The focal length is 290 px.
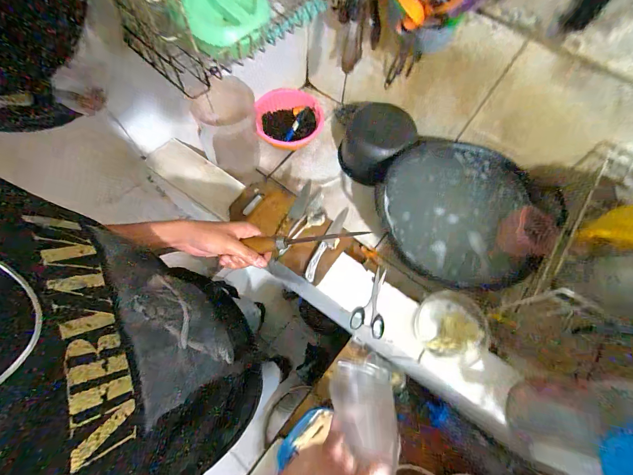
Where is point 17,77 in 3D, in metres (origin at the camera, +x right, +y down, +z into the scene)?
(-0.390, -0.208, 0.374)

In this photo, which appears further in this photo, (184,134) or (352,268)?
(184,134)

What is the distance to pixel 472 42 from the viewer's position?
2.128ft

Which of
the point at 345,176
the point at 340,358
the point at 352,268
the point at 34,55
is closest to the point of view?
the point at 34,55

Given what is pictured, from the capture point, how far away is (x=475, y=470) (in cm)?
67.6

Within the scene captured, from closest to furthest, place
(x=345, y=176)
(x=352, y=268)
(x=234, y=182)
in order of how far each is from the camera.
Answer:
(x=352, y=268) < (x=234, y=182) < (x=345, y=176)

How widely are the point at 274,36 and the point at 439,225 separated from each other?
0.55 meters

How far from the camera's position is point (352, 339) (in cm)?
82.8

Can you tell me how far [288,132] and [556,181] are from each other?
0.77 m

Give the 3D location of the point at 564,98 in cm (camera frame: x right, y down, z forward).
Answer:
(54.5, -30.5, 62.9)

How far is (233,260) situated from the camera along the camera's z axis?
448mm

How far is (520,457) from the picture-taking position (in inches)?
25.27

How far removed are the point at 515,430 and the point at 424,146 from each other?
0.73 meters

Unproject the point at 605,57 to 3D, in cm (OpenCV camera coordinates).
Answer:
(55.1, -34.2, 54.5)

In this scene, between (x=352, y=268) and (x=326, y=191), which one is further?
(x=326, y=191)

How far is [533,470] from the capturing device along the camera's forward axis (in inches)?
24.50

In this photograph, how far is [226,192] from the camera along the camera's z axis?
0.73 meters

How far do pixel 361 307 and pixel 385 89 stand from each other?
69.3 cm

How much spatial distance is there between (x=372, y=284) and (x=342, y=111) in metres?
0.65

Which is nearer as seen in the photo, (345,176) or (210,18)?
(210,18)

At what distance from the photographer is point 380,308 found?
25.64 inches

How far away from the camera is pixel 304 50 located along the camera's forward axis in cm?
91.8

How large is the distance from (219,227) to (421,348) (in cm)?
47.4
